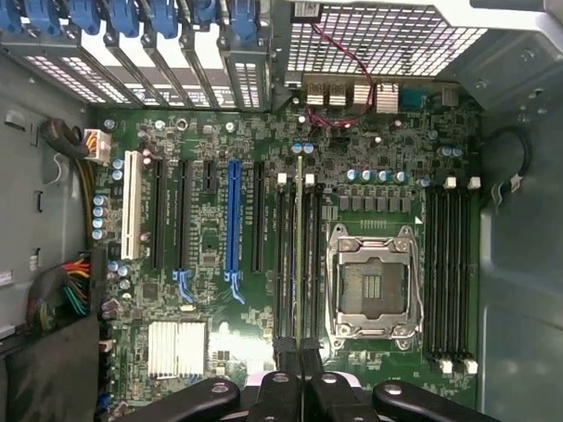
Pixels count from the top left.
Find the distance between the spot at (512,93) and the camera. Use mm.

about 231mm

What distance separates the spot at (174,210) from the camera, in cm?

about 30.1cm

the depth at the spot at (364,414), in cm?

about 8.0cm

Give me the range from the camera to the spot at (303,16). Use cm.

about 17.5cm

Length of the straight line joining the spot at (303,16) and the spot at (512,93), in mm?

about 149mm

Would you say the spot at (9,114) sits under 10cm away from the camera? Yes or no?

no

